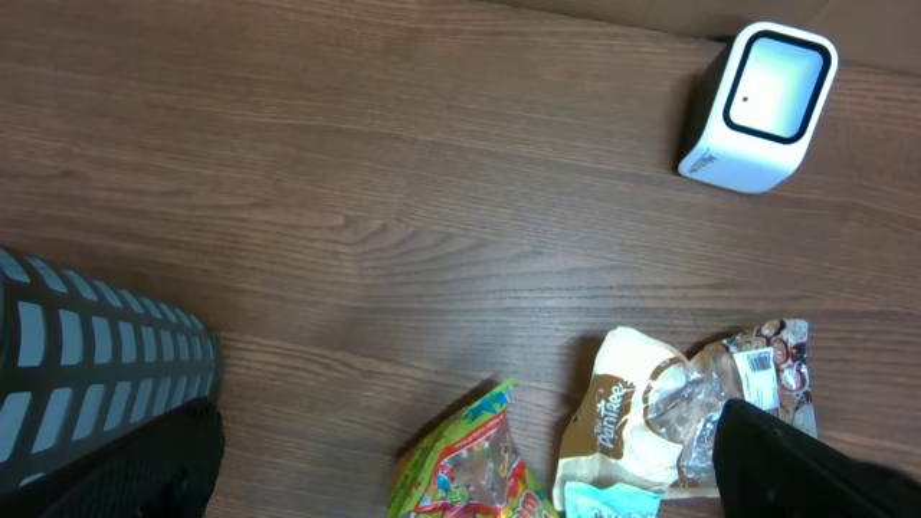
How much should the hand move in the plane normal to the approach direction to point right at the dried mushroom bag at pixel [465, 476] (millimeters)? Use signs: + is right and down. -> 3, 227
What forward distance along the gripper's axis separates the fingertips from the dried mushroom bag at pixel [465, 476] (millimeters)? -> 171
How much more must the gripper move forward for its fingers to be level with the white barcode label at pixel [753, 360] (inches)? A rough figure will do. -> 9
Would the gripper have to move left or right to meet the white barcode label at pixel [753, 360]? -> right
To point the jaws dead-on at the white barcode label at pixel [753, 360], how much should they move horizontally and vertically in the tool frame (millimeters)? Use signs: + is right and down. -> 237, 167
